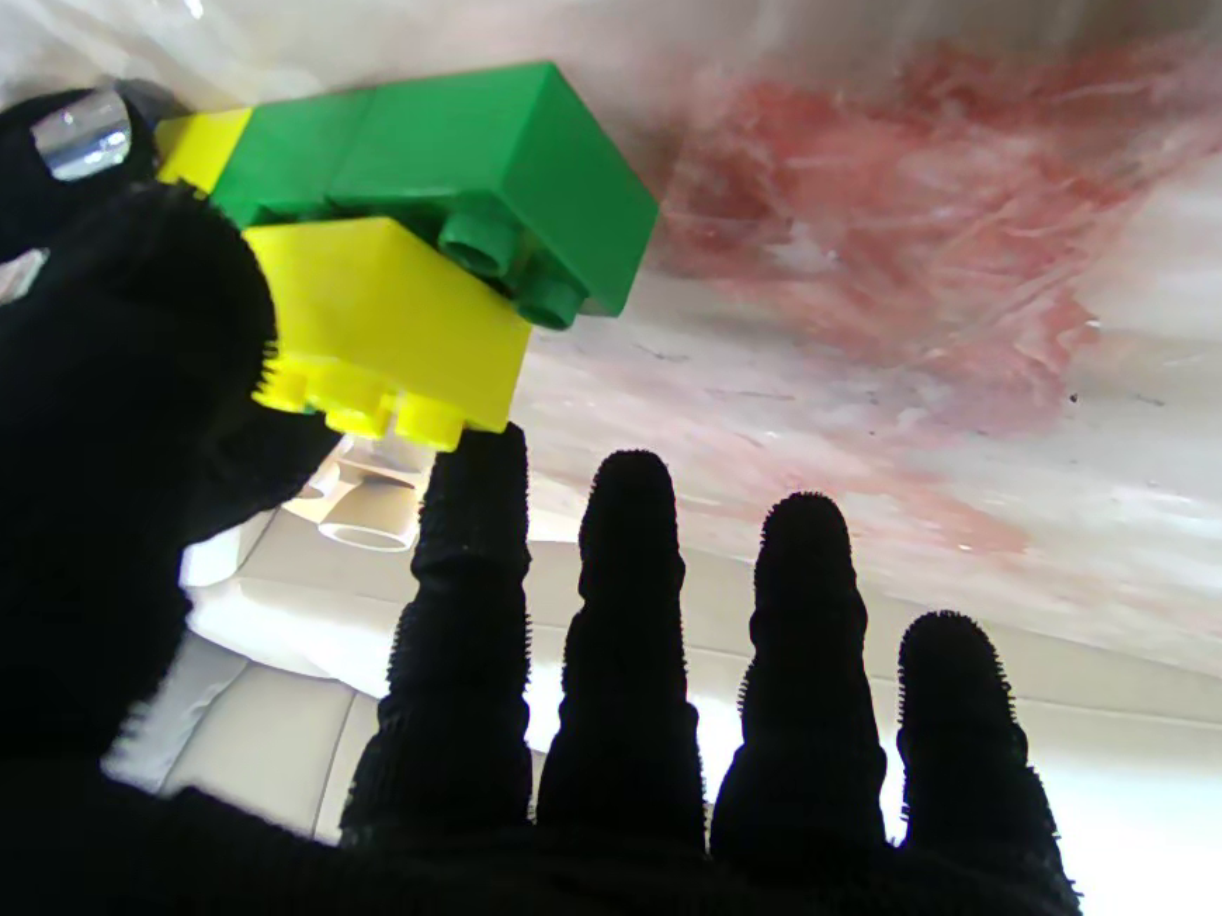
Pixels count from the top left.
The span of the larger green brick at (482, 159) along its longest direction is two inches.
